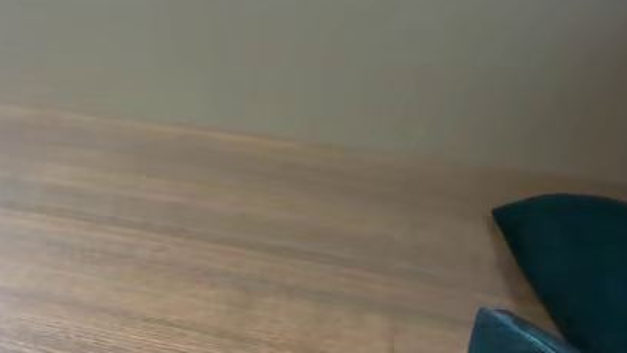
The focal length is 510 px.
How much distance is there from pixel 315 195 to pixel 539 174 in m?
0.285

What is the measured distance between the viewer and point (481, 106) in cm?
60.6

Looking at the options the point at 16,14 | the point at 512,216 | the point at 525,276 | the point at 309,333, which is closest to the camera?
the point at 309,333

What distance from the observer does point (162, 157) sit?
0.544m

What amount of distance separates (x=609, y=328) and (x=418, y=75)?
33.0 centimetres

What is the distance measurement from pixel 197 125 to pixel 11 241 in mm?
289

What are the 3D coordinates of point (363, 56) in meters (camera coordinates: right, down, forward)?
(0.056, -0.136, 0.577)

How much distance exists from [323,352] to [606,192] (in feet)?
1.427

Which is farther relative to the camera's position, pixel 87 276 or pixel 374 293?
pixel 374 293

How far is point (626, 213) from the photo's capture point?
1.510 ft

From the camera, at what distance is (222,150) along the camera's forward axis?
580 mm

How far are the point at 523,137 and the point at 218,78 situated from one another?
0.366m

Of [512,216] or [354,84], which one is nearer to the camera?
[512,216]

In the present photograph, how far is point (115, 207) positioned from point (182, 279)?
4.59 inches

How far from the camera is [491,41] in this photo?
1.855 ft

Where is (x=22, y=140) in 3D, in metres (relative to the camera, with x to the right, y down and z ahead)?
(-0.331, -0.040, 0.532)

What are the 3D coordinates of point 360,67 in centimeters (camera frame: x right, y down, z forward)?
(5.3, -12.5, 58.4)

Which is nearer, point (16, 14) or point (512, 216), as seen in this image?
point (512, 216)

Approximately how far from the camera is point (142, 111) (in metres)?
0.619

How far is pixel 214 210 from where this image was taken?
1.538ft

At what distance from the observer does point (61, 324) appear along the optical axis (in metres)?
0.320

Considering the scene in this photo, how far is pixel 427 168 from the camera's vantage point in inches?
24.01

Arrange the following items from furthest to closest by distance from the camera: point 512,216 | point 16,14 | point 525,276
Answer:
point 16,14, point 512,216, point 525,276
